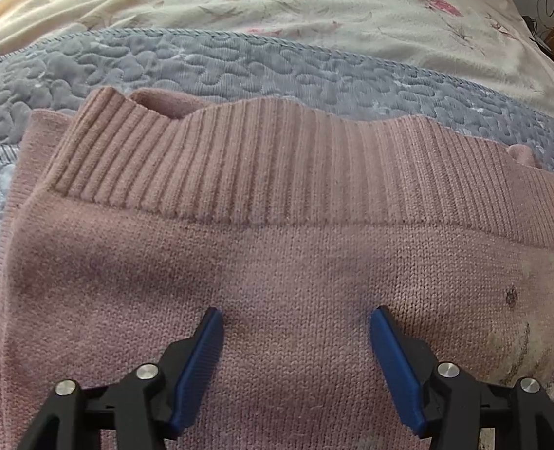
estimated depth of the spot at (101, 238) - 0.115 m
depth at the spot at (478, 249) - 0.126 m
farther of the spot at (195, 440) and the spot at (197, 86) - the spot at (197, 86)
